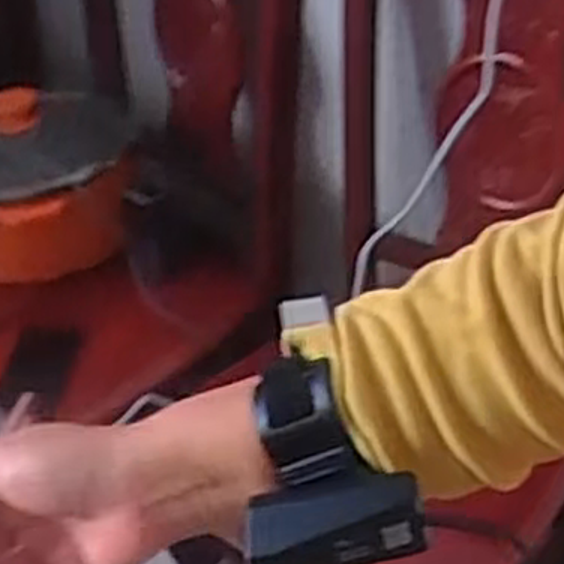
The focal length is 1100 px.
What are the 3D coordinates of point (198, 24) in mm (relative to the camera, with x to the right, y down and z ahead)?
(-100, -311, 1388)

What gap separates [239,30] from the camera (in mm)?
1413

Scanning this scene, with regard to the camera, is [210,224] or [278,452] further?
[210,224]

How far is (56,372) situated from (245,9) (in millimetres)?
501

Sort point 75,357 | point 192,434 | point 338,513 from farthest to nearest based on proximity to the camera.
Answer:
point 75,357 > point 192,434 > point 338,513

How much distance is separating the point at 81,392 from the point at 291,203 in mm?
377

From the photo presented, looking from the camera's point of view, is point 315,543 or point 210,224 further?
point 210,224

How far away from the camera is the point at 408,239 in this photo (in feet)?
4.213

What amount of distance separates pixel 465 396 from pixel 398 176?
1091mm

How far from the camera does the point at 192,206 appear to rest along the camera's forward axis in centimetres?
141.7

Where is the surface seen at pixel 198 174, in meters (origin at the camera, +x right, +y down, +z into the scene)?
(-0.106, -0.135, 1.435)

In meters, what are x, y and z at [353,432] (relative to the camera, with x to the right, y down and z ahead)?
(0.029, 0.061, 0.437)

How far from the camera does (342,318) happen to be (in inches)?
17.91

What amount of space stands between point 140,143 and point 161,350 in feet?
0.925

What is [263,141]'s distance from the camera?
4.750 feet

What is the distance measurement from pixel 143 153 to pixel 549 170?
54.1 centimetres

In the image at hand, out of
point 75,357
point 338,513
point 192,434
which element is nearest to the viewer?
point 338,513

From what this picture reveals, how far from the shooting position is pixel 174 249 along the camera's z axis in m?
1.436

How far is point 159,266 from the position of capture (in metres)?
1.435

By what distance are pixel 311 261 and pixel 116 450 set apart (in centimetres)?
107.1

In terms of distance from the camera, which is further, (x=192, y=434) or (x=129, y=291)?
(x=129, y=291)

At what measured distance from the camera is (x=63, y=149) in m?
1.357

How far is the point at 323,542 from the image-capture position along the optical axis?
0.415 m
